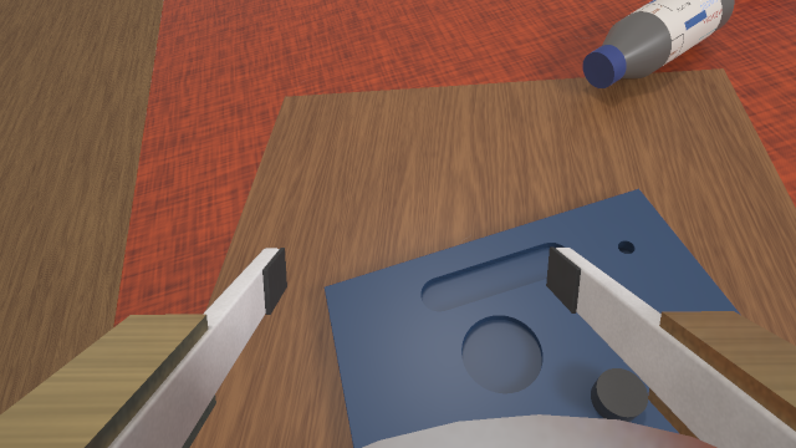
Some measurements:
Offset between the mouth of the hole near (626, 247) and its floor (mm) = 8
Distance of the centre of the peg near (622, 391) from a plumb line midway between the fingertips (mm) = 88
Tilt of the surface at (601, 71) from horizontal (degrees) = 90
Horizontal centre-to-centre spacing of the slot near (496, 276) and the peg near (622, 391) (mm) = 89
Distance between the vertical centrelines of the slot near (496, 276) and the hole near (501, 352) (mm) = 47
